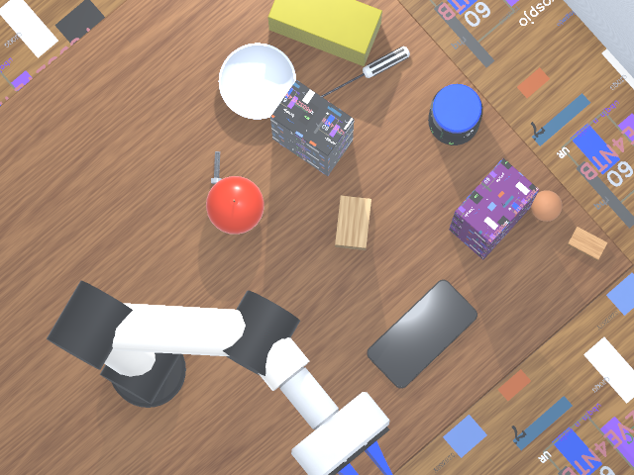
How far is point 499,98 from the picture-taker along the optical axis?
454.7 cm

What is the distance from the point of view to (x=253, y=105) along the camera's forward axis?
382.1 cm

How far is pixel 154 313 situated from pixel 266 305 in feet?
0.478

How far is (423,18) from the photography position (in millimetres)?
4565

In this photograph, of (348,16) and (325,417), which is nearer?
(325,417)

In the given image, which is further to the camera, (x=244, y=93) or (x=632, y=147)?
(x=632, y=147)

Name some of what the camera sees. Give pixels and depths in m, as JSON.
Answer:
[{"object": "jar", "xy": [455, 114], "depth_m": 3.721}, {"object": "screwdriver", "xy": [379, 65], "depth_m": 3.816}]

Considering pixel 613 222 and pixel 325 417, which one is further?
pixel 613 222

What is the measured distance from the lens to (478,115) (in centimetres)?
372.1

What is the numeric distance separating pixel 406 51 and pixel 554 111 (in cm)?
77.5

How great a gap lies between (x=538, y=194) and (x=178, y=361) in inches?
21.44

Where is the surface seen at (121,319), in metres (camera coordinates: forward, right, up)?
(3.467, -0.247, -0.103)

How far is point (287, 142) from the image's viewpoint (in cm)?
376.2

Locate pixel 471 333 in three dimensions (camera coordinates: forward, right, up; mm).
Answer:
(3782, 212, -133)

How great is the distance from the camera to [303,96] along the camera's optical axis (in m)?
3.651

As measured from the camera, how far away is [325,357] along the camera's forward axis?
3.779 metres

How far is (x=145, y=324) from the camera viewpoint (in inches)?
136.89

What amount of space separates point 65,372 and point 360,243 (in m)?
0.442
